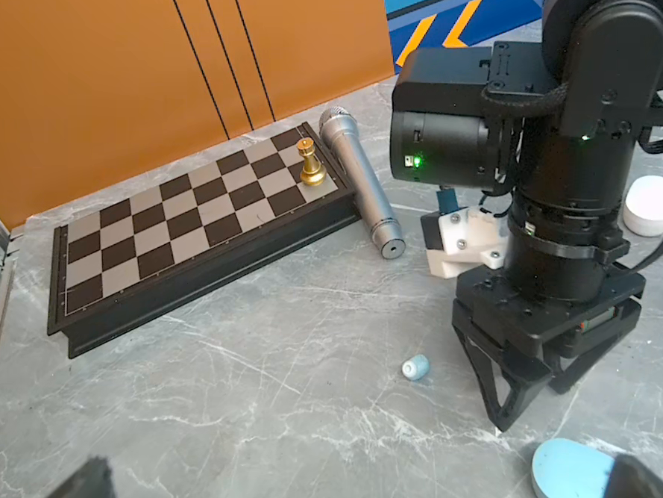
1. Distance to point 89,91 exceeds distance to point 613,320 by how much? Report lengths in metres. Digits only.
0.351
2. I want to know how far point 539,148 is from the camera. Report lengths in metres. Digits only.
0.248
3. Nearer to camera: point 342,313, or point 87,465?
point 87,465
4. 1.2 m: is point 263,237 farther than that from the camera? Yes or no?
no
5. dist point 539,148 to point 613,320? Report lengths in metres. Digits only.
0.118
